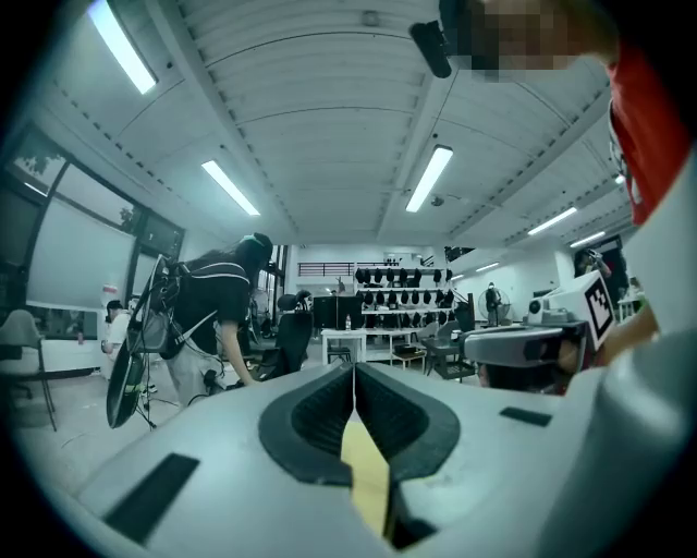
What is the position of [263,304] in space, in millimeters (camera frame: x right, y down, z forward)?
(-2906, 825, 5090)

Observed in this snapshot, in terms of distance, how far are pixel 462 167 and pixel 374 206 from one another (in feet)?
5.342

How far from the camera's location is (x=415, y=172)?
1.986 meters

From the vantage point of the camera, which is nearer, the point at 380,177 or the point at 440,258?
the point at 380,177

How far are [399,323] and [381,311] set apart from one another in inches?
15.27

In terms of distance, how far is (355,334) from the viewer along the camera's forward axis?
208.7 cm

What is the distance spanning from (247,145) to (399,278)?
10.464 ft

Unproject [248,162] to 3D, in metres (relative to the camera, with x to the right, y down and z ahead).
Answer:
(-1.271, -1.477, 1.614)

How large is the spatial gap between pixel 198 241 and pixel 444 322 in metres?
5.380

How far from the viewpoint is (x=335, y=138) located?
1.569 meters

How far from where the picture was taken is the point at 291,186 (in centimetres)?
232.3

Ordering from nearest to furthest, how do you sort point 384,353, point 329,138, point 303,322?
point 303,322 → point 329,138 → point 384,353

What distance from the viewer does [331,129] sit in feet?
4.711

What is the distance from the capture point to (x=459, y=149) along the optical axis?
60.17 inches

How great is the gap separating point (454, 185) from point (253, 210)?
3258 mm

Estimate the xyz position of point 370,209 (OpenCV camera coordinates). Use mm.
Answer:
(408, -1368, 3027)

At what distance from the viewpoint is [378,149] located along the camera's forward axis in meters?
1.722

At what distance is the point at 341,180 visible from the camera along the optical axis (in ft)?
7.418

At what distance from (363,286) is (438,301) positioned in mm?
1521

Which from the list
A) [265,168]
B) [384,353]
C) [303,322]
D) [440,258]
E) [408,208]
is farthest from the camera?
[440,258]

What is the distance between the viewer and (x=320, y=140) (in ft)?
5.155

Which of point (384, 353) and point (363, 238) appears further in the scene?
point (363, 238)

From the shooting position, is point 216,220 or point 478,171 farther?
point 216,220
